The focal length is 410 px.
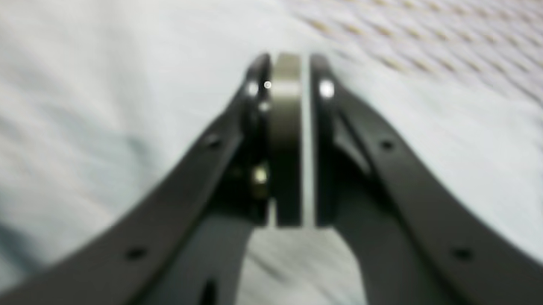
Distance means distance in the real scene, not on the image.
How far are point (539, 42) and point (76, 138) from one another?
353mm

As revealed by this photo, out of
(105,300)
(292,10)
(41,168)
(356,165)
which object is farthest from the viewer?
(292,10)

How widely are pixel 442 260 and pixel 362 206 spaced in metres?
0.029

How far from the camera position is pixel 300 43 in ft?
0.801

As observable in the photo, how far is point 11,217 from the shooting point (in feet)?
0.604

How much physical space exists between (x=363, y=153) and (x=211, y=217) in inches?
1.28

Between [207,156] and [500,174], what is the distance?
10.06 inches

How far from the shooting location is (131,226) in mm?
68

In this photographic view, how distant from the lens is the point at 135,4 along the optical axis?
8.66 inches

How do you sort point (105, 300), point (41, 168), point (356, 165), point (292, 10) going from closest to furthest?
point (105, 300), point (356, 165), point (41, 168), point (292, 10)

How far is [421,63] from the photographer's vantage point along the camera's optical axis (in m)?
0.273

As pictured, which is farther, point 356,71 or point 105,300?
point 356,71

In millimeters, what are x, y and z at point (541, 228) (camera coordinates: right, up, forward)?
(189, -53, 278)

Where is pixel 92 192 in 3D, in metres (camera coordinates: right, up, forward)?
(-0.081, -0.017, 0.197)

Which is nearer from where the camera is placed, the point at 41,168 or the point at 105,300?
the point at 105,300

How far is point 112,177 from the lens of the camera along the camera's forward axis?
0.201 metres

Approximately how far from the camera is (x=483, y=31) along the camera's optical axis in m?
0.303

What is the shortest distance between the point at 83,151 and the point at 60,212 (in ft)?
0.094

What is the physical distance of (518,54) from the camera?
31.0 cm

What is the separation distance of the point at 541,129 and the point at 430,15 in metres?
0.123

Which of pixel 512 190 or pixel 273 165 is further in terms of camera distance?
pixel 512 190

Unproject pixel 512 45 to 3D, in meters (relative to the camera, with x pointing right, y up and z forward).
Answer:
(0.196, 0.086, 0.310)

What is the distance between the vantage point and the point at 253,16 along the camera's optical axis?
0.784 ft
